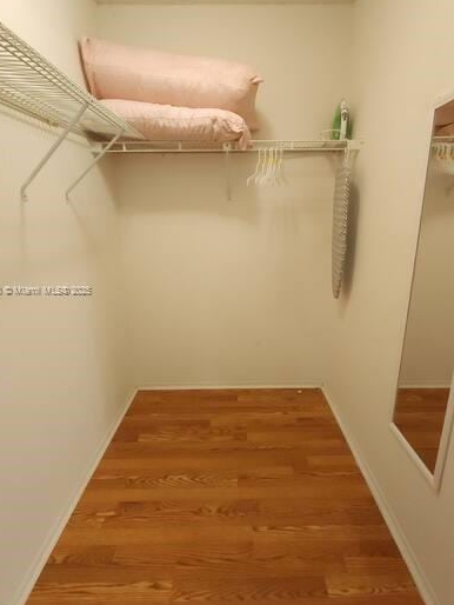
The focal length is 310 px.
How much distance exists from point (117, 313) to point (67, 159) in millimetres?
1008

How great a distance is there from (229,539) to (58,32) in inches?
93.8

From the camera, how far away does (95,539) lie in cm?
141

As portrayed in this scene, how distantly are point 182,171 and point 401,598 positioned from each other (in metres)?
2.35

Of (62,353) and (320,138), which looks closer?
(62,353)

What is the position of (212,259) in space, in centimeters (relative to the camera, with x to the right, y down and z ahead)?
(-10, -31, 219)

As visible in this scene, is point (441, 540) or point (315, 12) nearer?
point (441, 540)

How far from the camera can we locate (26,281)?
1.19m

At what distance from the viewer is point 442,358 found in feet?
3.51

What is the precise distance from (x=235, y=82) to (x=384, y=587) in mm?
2361

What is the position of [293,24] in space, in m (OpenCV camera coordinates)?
(0.40, -1.68, 1.77)

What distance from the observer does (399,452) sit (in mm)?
1362

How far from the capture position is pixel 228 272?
7.26ft

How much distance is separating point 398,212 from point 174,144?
4.40 feet

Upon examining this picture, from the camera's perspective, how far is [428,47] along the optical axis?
1066mm

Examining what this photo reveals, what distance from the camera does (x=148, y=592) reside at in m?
1.21

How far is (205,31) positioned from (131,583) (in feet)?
9.10

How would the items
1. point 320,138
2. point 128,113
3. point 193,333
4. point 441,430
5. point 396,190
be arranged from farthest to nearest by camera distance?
point 193,333, point 320,138, point 128,113, point 396,190, point 441,430

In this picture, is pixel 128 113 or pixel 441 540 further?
pixel 128 113

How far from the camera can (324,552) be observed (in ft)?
4.32

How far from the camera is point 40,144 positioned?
1.26 m

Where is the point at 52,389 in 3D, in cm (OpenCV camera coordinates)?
(-76, 37, 138)

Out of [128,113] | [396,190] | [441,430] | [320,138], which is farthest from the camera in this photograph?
[320,138]
